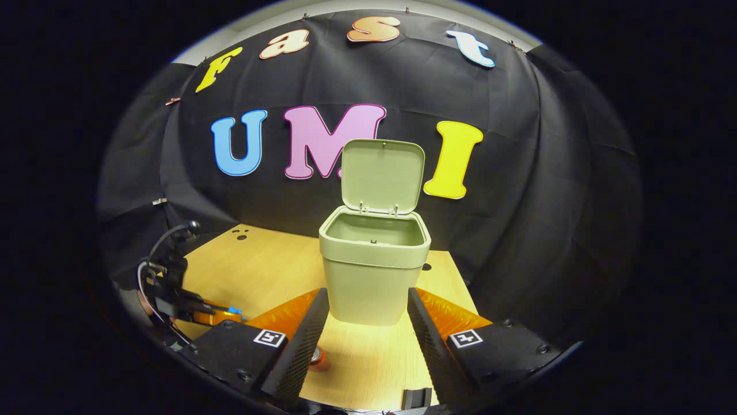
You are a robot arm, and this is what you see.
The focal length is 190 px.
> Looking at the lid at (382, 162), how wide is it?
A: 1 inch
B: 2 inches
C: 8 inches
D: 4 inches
C
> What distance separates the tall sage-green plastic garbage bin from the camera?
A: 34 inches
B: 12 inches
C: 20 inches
C
